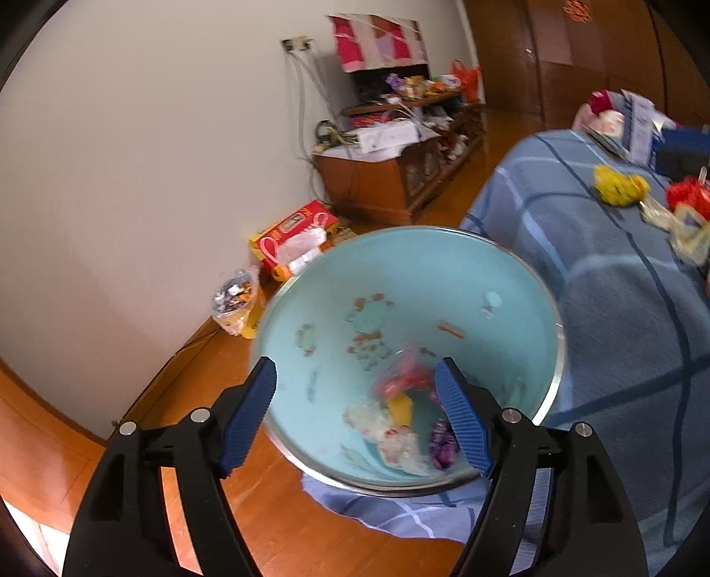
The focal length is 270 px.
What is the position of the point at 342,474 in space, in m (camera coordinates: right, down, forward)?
(-0.007, 0.096, 0.121)

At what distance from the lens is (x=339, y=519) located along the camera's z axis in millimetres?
535

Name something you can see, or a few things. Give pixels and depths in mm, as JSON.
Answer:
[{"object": "cluttered low wooden cabinet", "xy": [391, 178], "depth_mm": 1130}]

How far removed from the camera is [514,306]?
0.207m

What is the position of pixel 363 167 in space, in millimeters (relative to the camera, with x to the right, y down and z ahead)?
(35, -570, 1159)

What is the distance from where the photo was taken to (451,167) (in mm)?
1462

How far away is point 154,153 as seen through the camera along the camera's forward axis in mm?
725

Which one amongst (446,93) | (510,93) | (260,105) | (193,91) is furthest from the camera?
(510,93)

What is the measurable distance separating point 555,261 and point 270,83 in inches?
53.07

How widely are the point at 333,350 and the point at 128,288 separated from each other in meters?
1.009

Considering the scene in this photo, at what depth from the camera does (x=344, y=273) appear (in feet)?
0.883

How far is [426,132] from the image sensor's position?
1.080 m

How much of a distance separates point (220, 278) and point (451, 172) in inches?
55.52

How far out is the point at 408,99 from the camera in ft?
3.687

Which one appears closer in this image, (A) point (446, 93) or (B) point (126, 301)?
(B) point (126, 301)

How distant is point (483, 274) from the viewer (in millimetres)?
231

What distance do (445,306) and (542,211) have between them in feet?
0.488

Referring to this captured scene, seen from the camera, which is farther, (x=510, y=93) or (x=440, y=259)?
(x=510, y=93)
